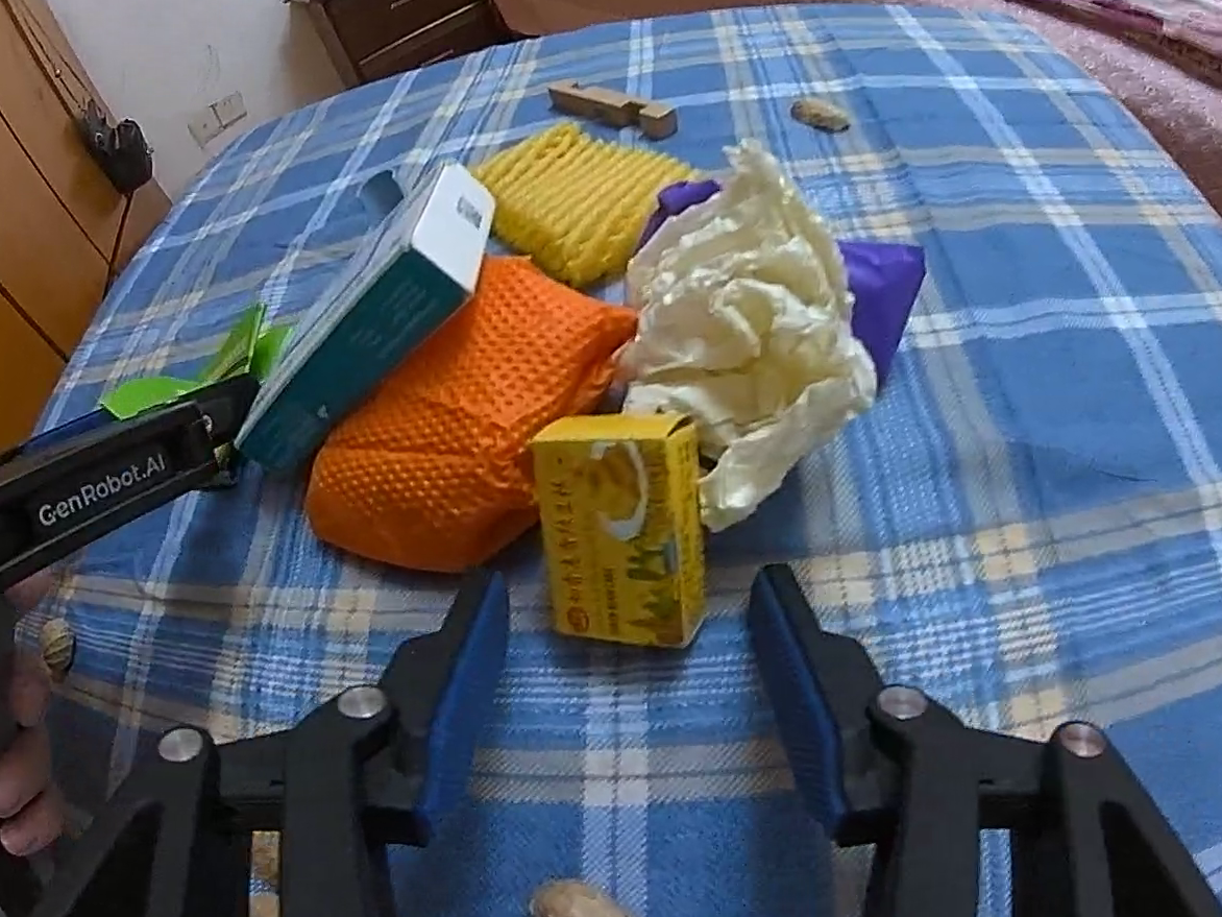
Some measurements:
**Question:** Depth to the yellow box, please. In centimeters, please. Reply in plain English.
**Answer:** The yellow box sits about 11.2 cm away.

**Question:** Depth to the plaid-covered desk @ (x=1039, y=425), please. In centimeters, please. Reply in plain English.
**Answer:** The plaid-covered desk sits about 13.4 cm away.

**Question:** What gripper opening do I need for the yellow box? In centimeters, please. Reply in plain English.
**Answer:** Just about 3.0 cm.

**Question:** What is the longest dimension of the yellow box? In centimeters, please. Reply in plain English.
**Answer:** Looks like 4.3 cm.

